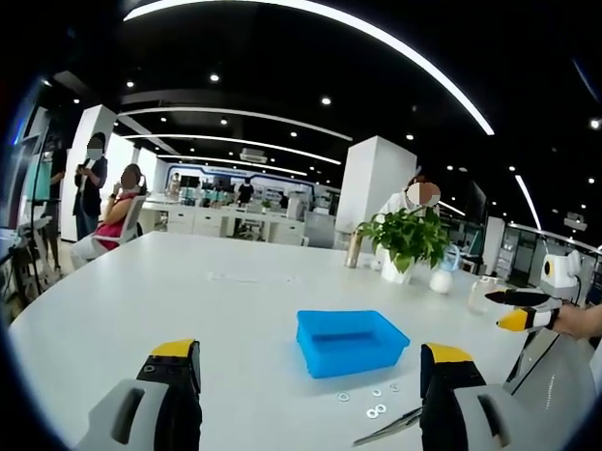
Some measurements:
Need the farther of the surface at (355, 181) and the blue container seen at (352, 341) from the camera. It's the surface at (355, 181).
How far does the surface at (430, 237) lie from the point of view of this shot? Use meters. 0.65 meters or so.
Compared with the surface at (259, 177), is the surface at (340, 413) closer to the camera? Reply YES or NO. YES.
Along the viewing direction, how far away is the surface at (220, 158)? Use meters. 5.14 meters or so.
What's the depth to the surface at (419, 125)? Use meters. Roughly 2.50 meters.
